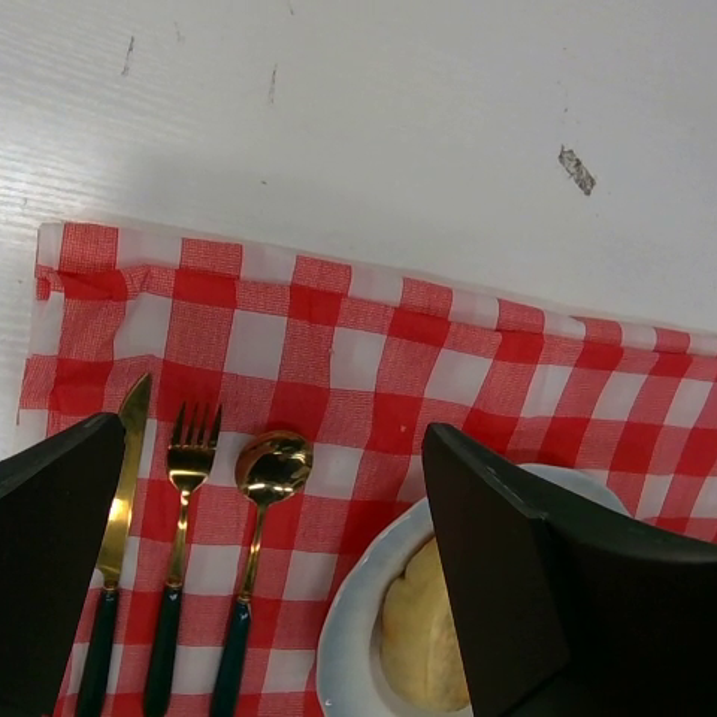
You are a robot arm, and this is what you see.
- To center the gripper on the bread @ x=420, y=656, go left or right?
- Right, judging by the image.
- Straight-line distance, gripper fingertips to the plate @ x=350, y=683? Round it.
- It measures 0.23 m.
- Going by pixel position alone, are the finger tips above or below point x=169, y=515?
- The finger tips appear above point x=169, y=515 in the 2D image.
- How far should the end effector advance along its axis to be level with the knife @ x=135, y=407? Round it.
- Around 0.08 m to go.
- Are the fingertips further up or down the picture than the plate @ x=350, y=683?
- In the picture, the fingertips appear further up.
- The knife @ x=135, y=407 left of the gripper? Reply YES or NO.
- YES.
